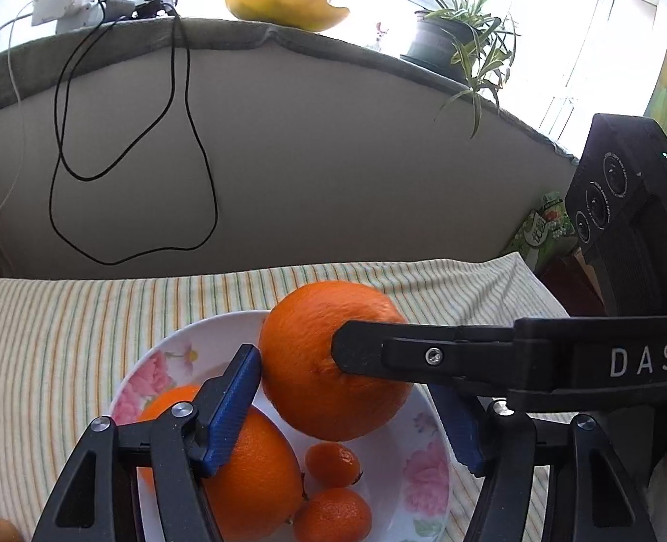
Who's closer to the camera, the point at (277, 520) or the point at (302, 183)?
the point at (277, 520)
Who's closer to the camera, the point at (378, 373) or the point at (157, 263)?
the point at (378, 373)
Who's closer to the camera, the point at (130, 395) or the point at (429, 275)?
the point at (130, 395)
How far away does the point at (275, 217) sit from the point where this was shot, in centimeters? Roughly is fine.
46 cm
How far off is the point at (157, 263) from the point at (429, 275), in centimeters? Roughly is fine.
40 cm
